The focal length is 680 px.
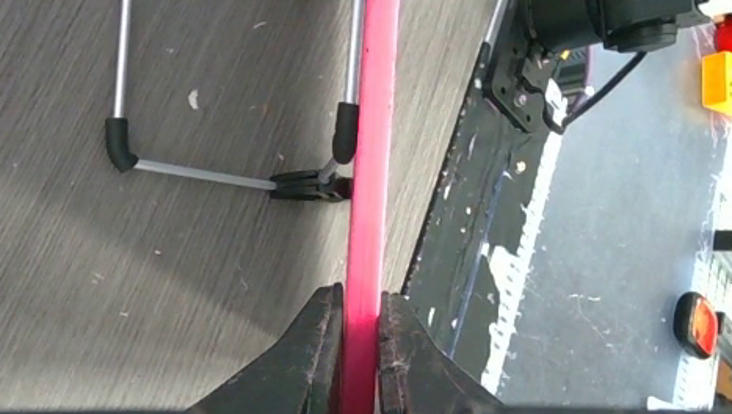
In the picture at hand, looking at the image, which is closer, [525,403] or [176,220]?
[176,220]

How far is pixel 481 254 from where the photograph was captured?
20.75 inches

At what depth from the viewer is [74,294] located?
31.1cm

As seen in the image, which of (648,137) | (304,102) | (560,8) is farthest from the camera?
(648,137)

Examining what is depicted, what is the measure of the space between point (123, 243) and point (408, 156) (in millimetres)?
215

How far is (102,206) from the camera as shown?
32.2 centimetres

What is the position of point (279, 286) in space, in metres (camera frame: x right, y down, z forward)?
(-0.050, 0.046, 0.393)

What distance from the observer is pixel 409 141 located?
1.569 ft

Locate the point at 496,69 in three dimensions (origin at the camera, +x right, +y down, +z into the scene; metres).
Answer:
(0.103, -0.108, 0.539)

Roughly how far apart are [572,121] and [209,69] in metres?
0.373

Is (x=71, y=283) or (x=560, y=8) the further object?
(x=560, y=8)

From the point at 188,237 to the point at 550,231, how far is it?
1.167 ft

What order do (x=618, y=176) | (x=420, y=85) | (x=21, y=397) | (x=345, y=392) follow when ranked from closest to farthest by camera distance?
(x=345, y=392) < (x=21, y=397) < (x=420, y=85) < (x=618, y=176)

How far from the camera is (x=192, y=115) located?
358 millimetres

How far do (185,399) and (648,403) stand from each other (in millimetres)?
559

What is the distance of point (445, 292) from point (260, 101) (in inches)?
7.93

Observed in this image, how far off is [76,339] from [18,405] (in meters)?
0.036

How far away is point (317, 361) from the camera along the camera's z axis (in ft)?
0.334

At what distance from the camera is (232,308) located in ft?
1.212

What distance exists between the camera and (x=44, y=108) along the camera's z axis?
0.306 meters

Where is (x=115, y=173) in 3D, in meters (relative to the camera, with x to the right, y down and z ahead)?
(-0.122, -0.016, 0.328)

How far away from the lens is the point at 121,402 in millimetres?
323

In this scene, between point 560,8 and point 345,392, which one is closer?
point 345,392
